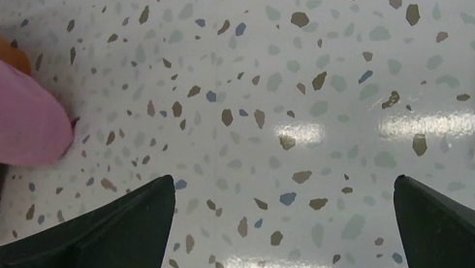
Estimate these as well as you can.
**Question:** how far ahead of the gripper tips is the pink cloth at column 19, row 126 along its axis
Options: 209mm | 340mm
**Answer:** 209mm

**Question:** Does the pink cloth appear on the right-hand side relative to the gripper?
Options: No | Yes
**Answer:** No

